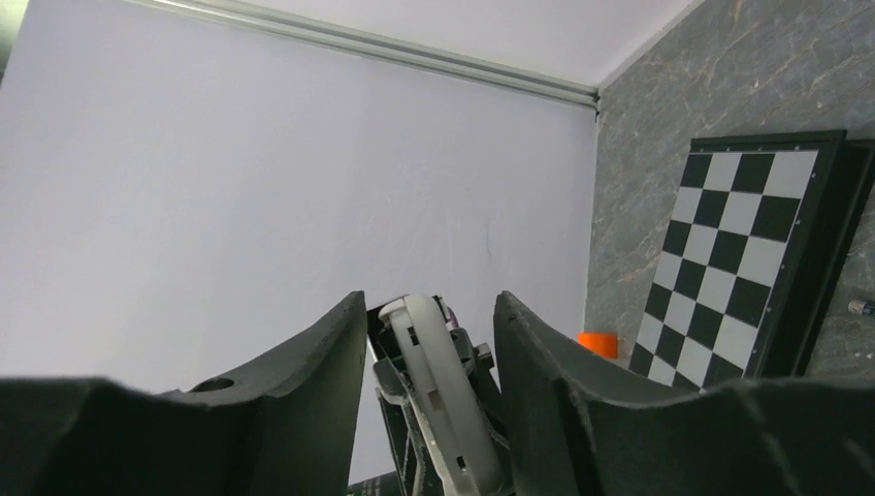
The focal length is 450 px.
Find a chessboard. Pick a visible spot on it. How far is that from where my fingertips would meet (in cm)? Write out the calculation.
Where the fingertips would meet: at (430, 299), depth: about 15.0 cm
Chessboard: at (743, 248), depth: about 38.0 cm
Ahead = object depth - fingertip depth = 38.0 - 15.0 = 23.0 cm
Right of the fingertips: about 26.7 cm
Down from the fingertips: about -1.8 cm
Distance = sqrt(ahead^2 + right^2 + down^2) = sqrt(23.0^2 + 26.7^2 + (-1.8)^2) = 35.3 cm
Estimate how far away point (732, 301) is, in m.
0.383
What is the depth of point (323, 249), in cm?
71.4
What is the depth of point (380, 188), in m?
0.744
